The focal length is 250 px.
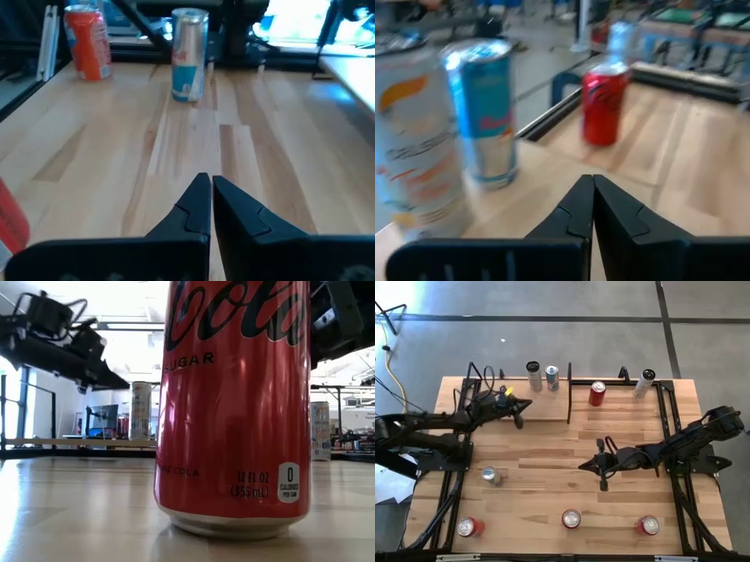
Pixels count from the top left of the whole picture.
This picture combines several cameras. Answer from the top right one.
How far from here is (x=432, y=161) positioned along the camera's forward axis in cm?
16.5

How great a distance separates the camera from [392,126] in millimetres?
141

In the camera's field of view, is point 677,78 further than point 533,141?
Yes

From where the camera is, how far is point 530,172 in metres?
0.286

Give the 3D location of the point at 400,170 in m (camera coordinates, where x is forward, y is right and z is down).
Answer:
(0.156, -0.098, 0.018)

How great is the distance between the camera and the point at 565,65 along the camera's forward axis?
3.546 metres

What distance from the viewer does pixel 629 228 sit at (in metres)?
0.061

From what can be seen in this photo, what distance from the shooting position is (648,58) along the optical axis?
163.2cm

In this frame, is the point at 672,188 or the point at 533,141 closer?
the point at 672,188

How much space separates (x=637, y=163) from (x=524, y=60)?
354.3 centimetres

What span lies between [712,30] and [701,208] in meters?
1.423

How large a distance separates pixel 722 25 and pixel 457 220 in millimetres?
1752

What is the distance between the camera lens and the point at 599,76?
35.2 cm

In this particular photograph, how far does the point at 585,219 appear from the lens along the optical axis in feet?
0.216

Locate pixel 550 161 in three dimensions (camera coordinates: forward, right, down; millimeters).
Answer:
(304, -14, 26)

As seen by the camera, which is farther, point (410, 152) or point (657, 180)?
point (657, 180)

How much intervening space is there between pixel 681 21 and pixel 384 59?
1.746 metres
